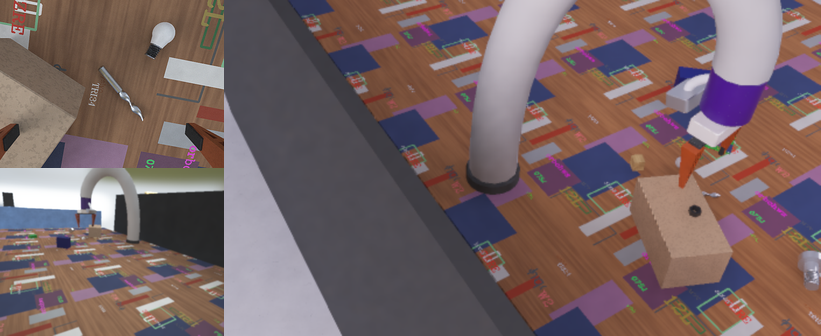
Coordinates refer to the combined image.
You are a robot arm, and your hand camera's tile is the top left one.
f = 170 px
Prompt: How much further along its pointing direction must the tool tip go to reach the level of the drill bit? Report lengths in cm. Roughly is fine.
Response: 6

Prompt: How much further along its pointing direction must the tool tip go to reach the level of the bulb? Report lengths in cm. Roughly is fine.
Response: 6

Prompt: The bulb: lateral and vertical shift needed to align the TCP? Report lengths in cm. Roughly is fine. Positive means right and down.
Response: [+5, -6]

Prompt: does the tool need to go right to center on the drill bit
(yes/no)
Response: yes

